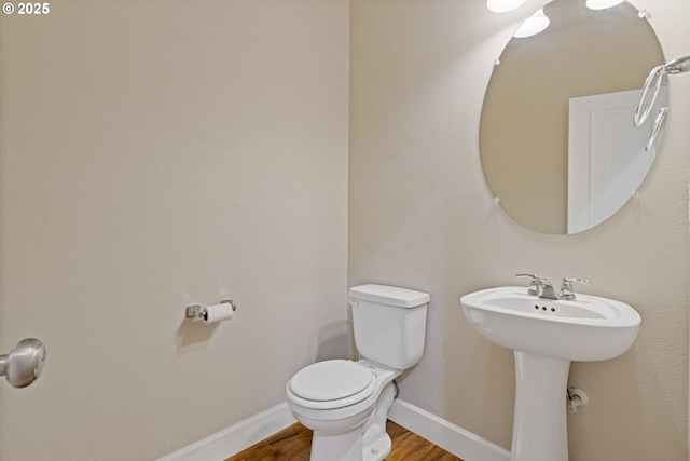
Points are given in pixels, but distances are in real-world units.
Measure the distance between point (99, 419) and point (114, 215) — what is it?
30.8 inches

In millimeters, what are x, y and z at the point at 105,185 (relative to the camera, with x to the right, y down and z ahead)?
(-921, -174, 1298)

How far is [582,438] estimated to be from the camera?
50.5 inches

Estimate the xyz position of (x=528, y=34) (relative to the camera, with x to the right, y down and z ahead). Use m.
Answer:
(0.77, -0.82, 1.41)

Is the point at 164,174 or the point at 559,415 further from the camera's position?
the point at 164,174

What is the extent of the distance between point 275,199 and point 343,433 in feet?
3.76

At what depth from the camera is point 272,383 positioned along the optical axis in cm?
181

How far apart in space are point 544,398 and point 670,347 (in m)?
0.43

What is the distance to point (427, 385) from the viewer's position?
176 centimetres

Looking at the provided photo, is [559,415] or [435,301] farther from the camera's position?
[435,301]

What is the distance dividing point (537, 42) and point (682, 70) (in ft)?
1.75

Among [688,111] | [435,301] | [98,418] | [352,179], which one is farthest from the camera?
[352,179]

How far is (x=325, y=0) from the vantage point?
6.66 ft

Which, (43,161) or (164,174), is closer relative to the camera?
(43,161)

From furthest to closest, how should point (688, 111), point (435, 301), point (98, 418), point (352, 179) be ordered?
point (352, 179), point (435, 301), point (98, 418), point (688, 111)

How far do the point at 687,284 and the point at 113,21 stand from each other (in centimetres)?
223

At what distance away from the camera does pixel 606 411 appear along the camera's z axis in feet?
4.04

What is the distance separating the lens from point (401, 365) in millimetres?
1663

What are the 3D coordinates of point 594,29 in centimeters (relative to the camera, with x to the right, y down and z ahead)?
(94, -75, 127)

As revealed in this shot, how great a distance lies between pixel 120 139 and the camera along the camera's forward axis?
1.33m

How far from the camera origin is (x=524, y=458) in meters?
1.23

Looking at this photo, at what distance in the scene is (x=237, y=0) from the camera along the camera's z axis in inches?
64.6

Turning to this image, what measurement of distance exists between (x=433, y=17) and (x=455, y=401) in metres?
1.92
